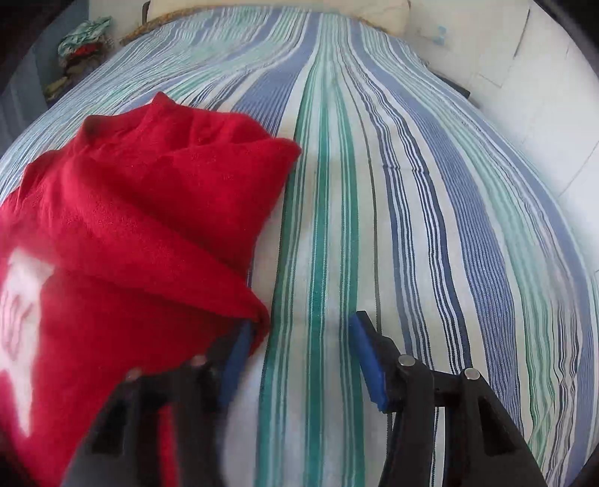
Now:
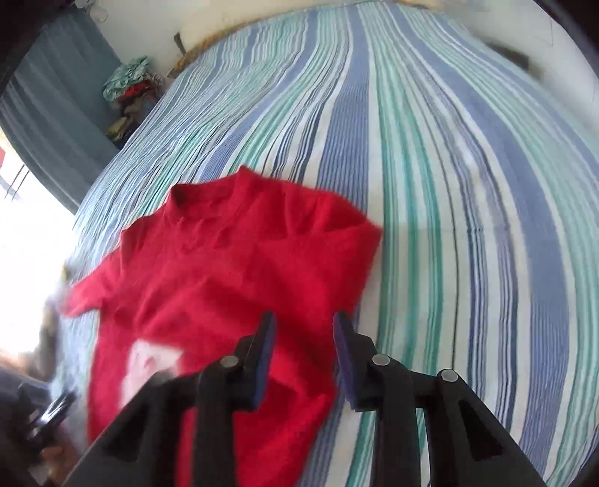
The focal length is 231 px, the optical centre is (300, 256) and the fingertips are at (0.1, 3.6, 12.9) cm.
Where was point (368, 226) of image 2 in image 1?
[276, 141]
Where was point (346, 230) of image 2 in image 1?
[252, 143]
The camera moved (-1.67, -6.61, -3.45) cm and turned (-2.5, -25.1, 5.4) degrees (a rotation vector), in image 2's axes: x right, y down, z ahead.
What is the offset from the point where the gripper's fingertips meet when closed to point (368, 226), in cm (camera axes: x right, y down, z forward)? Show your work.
In image 1: (276, 141)
Lens distortion: too large to triangulate
Depth ~ 17.2 cm
Right of the camera ~ 5.3 cm
Down from the camera ~ -2.4 cm
Offset = (right, down, depth) - fingertips = (5.3, -2.4, 17.2) - (0.1, 3.6, 12.9) = (5.2, -6.0, 4.3) cm
Would closing now pinch that exact spot? no
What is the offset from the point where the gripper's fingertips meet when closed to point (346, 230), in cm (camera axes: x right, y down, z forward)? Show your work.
In image 1: (252, 143)
Lens distortion: too large to triangulate
Depth ~ 17.1 cm
Right of the camera = (x - centre x) * depth / focal length = (346 - 300) * 17.1 / 231 = 3.4 cm
Down from the camera = (y - centre y) * depth / focal length = (230 - 256) * 17.1 / 231 = -1.9 cm
Offset = (right, down, depth) - fingertips = (3.4, -1.9, 17.1) - (0.1, 3.6, 12.9) = (3.3, -5.5, 4.2) cm
Would closing now pinch that exact spot? no
